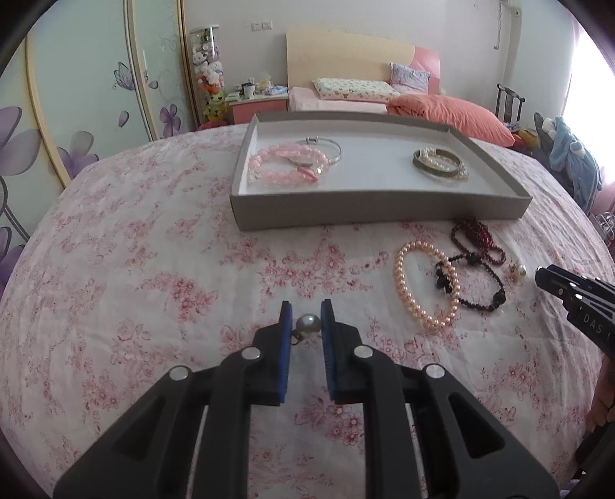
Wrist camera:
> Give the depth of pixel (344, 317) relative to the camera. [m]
I'd say 0.136 metres.
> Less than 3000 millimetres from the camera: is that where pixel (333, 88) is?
yes
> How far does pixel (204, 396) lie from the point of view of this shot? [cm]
5.8 centimetres or so.
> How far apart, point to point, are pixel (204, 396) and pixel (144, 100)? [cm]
159.0 centimetres
